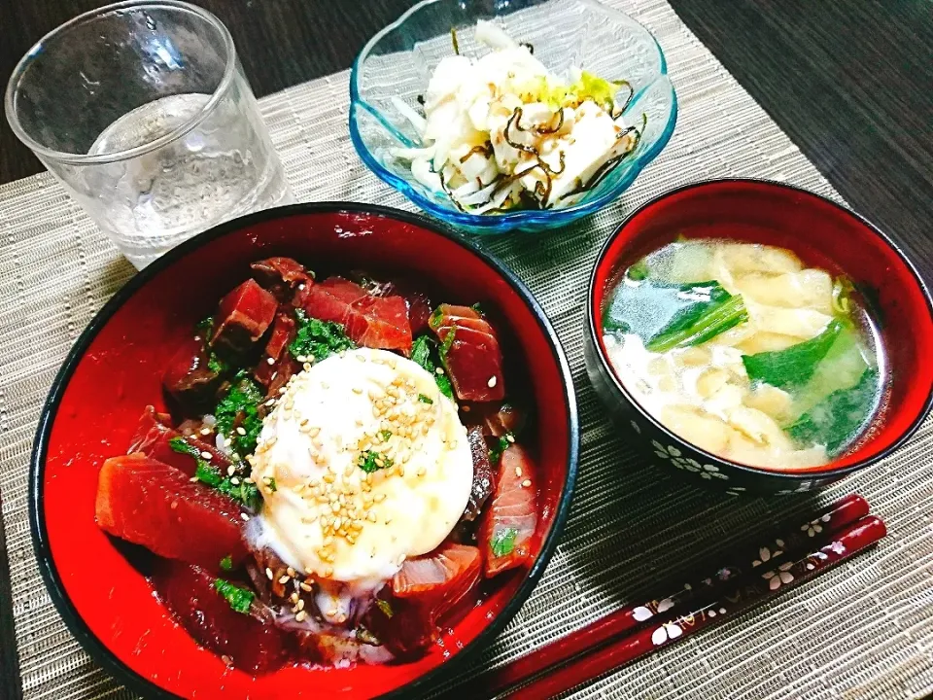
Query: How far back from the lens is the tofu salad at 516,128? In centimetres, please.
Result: Approximately 30 cm.
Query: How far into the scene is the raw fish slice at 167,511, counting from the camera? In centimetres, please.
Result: The raw fish slice at 167,511 sits about 24 cm away.
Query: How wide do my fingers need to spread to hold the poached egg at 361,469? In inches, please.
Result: Around 2 in across.
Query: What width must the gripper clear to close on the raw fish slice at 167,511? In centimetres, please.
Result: About 2 cm, judging by the image.
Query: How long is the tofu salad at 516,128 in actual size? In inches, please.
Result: Best guess, 3 in.
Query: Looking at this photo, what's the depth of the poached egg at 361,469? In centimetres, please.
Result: Depth: 25 cm.
